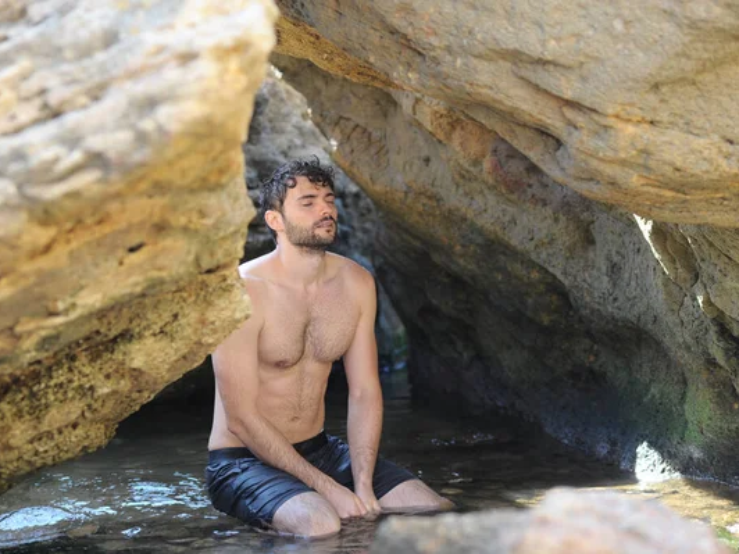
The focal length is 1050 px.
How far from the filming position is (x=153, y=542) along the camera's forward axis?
4294 mm

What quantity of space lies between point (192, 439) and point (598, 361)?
9.31 ft

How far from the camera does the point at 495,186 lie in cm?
570

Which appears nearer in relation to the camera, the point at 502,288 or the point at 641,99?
the point at 641,99

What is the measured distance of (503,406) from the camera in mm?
7559

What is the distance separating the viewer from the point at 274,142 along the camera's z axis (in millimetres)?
8390

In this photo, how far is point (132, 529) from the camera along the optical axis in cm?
458

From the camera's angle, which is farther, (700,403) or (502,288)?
(502,288)

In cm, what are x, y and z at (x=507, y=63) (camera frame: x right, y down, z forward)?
(44, -69, 338)

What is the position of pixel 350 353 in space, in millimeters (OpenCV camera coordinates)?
(-93, 377, 5187)

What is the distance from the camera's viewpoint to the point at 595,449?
6.22 meters

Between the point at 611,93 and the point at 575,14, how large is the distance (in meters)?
0.26

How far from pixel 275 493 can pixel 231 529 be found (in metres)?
0.26

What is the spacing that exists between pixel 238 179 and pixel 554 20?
1.08 metres

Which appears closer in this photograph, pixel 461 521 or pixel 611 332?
pixel 461 521

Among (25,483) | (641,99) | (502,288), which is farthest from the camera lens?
(502,288)

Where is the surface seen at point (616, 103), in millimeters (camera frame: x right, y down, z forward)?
(752, -530, 3218)

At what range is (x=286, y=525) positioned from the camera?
4352 mm

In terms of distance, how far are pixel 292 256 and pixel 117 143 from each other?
270cm

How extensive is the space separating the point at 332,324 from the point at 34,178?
9.15ft

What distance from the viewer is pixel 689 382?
5.29 m

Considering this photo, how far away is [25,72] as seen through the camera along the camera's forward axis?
256 cm

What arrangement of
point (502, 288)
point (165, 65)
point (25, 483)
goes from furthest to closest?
point (502, 288) > point (25, 483) > point (165, 65)
